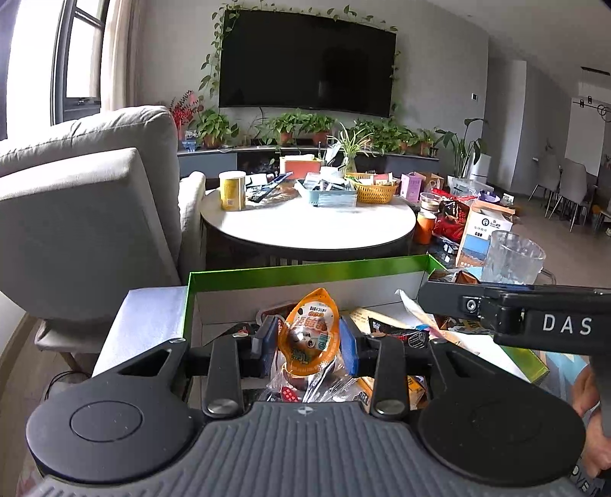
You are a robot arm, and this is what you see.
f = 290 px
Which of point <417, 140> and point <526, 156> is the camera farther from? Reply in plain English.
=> Looking at point <417, 140> and point <526, 156>, the one further back is point <526, 156>.
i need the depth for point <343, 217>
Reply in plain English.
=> From the lens, point <343, 217> is about 2.8 ft away.
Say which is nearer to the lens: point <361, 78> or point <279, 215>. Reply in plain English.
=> Of point <361, 78> and point <279, 215>, the shallower in depth is point <279, 215>.
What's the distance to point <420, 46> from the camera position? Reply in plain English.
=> The estimated depth of point <420, 46> from the camera is 7.1 ft.
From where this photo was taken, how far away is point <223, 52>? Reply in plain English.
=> In camera coordinates, point <223, 52> has a depth of 6.0 ft.
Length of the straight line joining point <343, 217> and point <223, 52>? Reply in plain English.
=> The direct distance between point <343, 217> and point <223, 52> works out to 6.5 ft.
